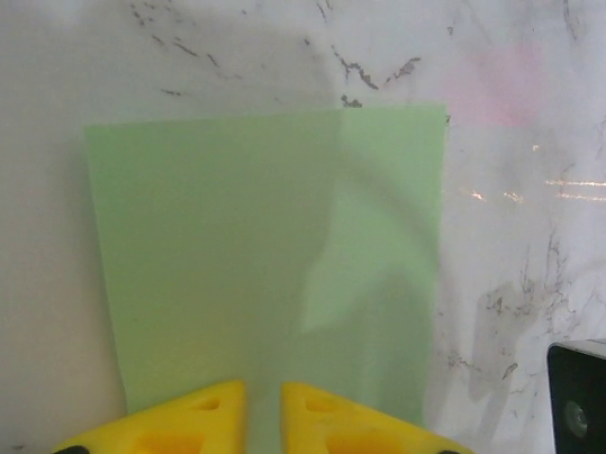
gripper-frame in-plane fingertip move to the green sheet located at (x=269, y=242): 0.001 meters to the right, then 0.033 meters up
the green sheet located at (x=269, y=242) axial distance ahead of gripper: 0.012 meters
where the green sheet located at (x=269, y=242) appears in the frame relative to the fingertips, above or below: above
